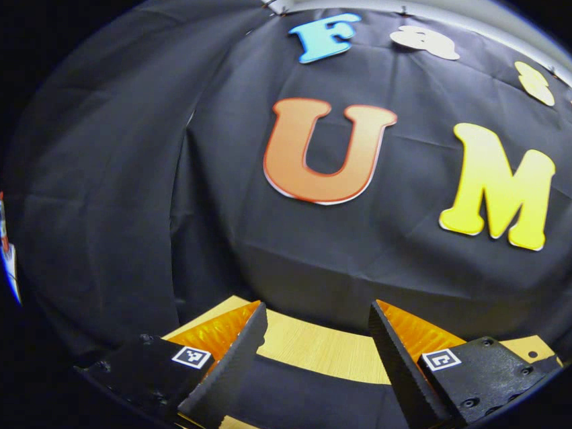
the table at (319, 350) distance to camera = 36.9cm.
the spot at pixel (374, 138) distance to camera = 41.4cm.
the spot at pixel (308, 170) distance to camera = 47.0cm.
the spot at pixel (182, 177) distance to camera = 59.4cm.
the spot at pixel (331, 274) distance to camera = 44.8cm.
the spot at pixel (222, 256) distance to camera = 57.3cm.
